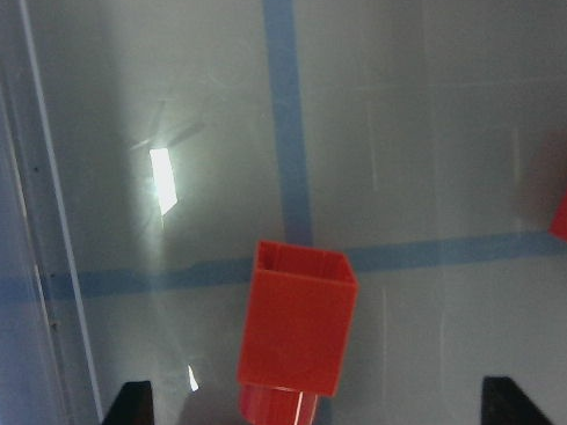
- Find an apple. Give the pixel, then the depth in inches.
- I can't answer that: there isn't an apple in the photo.
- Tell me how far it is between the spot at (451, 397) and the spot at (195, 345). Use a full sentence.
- A straight line from the spot at (451, 397) to the spot at (195, 345) would be 3.9 inches long.
